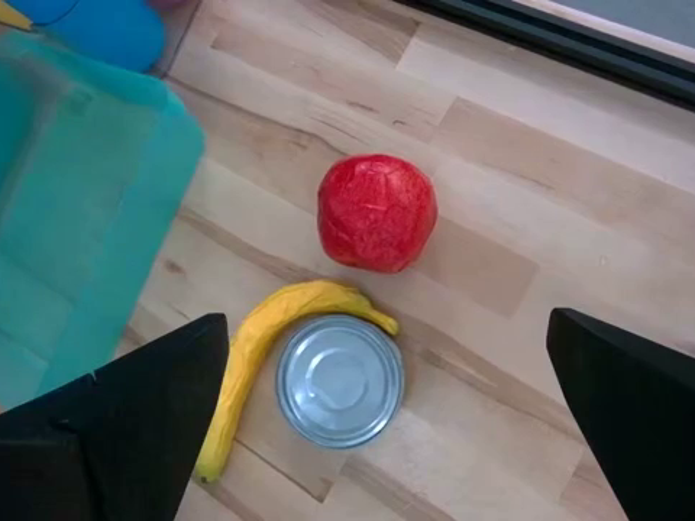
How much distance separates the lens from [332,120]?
375 millimetres

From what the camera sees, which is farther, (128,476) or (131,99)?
(131,99)

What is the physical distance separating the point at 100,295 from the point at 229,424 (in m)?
0.139

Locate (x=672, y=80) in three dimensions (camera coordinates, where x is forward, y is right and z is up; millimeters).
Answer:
(306, 215, 119)

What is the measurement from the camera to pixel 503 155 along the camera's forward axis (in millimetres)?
338

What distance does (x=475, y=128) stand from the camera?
347 millimetres

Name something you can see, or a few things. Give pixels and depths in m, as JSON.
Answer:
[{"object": "banana", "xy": [257, 348], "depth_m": 0.326}, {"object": "can", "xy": [339, 379], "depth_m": 0.311}, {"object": "red fruit", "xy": [377, 213], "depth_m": 0.276}]

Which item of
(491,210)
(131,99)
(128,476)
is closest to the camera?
(128,476)

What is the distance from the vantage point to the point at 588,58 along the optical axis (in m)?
0.323

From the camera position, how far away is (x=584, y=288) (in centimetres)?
31.1

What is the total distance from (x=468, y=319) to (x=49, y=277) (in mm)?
359

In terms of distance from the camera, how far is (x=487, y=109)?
1.137 ft

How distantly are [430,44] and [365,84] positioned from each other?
5.9 centimetres

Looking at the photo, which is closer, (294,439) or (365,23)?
(294,439)

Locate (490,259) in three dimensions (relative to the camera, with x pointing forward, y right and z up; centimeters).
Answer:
(32.8, 9.9, 0.1)

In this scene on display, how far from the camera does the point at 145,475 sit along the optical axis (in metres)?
0.073

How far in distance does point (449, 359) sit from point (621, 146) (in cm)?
18.8

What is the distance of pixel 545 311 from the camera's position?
0.314m
